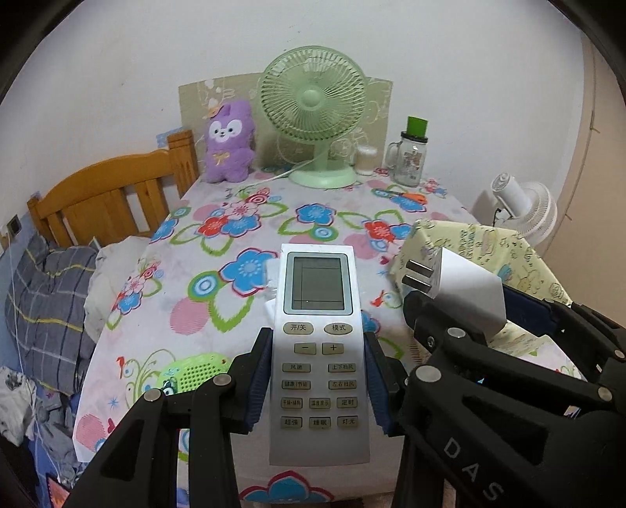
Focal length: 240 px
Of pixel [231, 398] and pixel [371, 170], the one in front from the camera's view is pixel [231, 398].
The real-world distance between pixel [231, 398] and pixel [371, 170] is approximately 0.67 m.
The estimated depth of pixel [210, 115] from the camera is 0.49 m.
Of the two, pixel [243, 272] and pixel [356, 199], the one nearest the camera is pixel [243, 272].
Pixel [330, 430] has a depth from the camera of 0.09 m.
